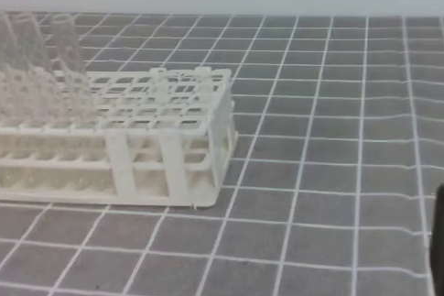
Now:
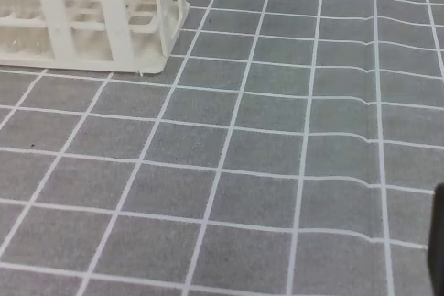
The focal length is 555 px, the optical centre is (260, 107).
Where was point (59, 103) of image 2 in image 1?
[121, 240]
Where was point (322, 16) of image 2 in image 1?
[364, 139]
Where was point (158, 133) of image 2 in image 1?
[212, 270]
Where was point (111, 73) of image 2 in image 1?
[167, 208]
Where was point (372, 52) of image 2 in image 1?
[415, 177]
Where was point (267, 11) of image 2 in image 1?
[311, 136]
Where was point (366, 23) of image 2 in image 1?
[407, 146]
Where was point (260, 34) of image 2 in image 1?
[305, 161]
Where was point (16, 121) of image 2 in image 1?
[82, 261]
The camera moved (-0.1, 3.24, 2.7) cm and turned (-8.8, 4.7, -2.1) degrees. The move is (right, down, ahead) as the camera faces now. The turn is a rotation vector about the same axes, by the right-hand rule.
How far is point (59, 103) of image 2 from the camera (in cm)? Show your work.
Match in image 1: (121, 240)
Lens distortion: small
Corrected for the turn = (121, 240) rotated by (8.8, -4.7, 2.1) degrees = (72, 149)
Disparity in y = 149 - 103 = 46 px
Pixels from centre = 149 - 107 = 42 px
Depth = (focal length * move down - pixels from centre * move ahead) / disparity = (555 * 3.24 - 42 * 2.7) / 46 = (1798.2 - 113.4) / 46 = 1684.8 / 46 = 36.6 cm
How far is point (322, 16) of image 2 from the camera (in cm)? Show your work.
Match in image 1: (364, 139)
Lens distortion: small
Corrected for the turn = (364, 139) rotated by (8.8, -4.7, 2.1) degrees = (318, 57)
Disparity in y = 57 - 16 = 41 px
Pixels from centre = 57 - 107 = -50 px
Depth = (focal length * move down - pixels from centre * move ahead) / disparity = (555 * 3.24 - (-50) * 2.7) / 41 = (1798.2 - (-135)) / 41 = 1933.2 / 41 = 47.2 cm
